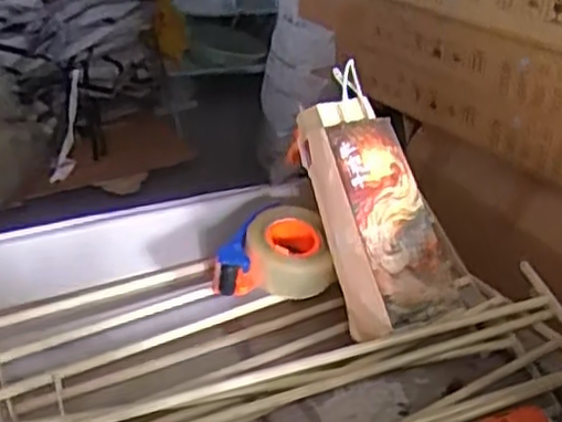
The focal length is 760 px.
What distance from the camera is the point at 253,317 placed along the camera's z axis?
1072 millimetres

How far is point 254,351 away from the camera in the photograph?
1068 millimetres

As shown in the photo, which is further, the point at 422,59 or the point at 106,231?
the point at 422,59

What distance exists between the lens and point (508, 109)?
1370mm

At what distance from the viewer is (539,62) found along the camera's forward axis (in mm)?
1315

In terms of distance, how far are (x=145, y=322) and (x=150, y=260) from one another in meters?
0.09

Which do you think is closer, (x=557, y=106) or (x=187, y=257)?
(x=187, y=257)

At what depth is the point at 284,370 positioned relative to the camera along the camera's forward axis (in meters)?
0.96

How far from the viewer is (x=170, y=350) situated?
1.02 meters

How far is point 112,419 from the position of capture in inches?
35.29

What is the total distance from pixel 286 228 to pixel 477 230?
25.18 inches

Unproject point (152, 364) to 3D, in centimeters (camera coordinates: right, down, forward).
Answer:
(-16.9, 20.2, 101.0)

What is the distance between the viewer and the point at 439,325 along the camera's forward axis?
3.420 feet

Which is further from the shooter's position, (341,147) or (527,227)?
(527,227)

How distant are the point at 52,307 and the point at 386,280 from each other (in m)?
0.44

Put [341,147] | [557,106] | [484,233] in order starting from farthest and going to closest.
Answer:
1. [484,233]
2. [557,106]
3. [341,147]

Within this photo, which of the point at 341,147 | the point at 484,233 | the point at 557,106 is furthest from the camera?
the point at 484,233

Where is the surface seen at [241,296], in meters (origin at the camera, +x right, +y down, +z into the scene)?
(-0.056, 0.120, 1.074)

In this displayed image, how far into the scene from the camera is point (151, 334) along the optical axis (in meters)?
1.04

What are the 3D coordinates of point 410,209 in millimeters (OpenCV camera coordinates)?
(181, -2, 1067)

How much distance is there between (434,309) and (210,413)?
32.9 centimetres

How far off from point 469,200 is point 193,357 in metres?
0.79

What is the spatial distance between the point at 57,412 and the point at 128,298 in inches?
7.33
